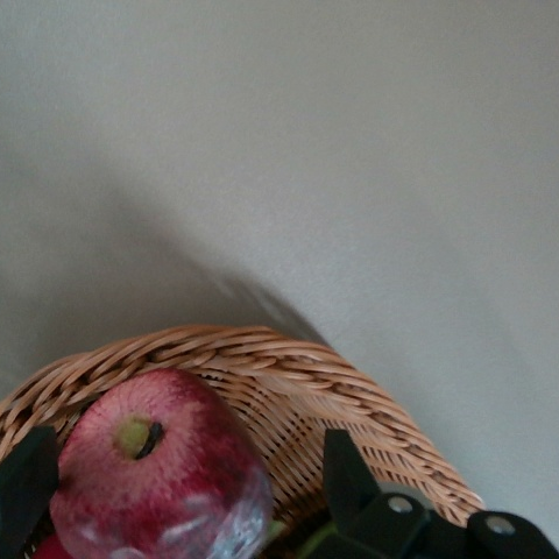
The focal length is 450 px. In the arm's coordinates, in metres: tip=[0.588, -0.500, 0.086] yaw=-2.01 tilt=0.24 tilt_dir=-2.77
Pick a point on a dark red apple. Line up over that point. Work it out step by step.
Dark red apple: pixel (157, 478)
Going straight down, the gripper lands at: (190, 455)
Offset right in the picture ≈ -0.012 m
Offset up in the picture ≈ 0.004 m
Picture right, in the arm's axes = (cos(yaw), sin(yaw)) = (cos(-2.01), sin(-2.01)) = (-0.425, -0.905)
Picture up, in the arm's axes = (-sin(yaw), cos(yaw)) = (0.905, -0.425)
Move = offset right · picture right + offset up · picture up = -0.012 · (-0.425, -0.905) + 0.004 · (0.905, -0.425) = (0.009, 0.009) m
Goal = tip + move = (0.588, -0.500) + (0.009, 0.009) = (0.597, -0.491) m
Length of the move = √(0.009² + 0.009²) = 0.013 m
Lined up to begin with (within 0.02 m)? 0.013 < 0.02, so yes
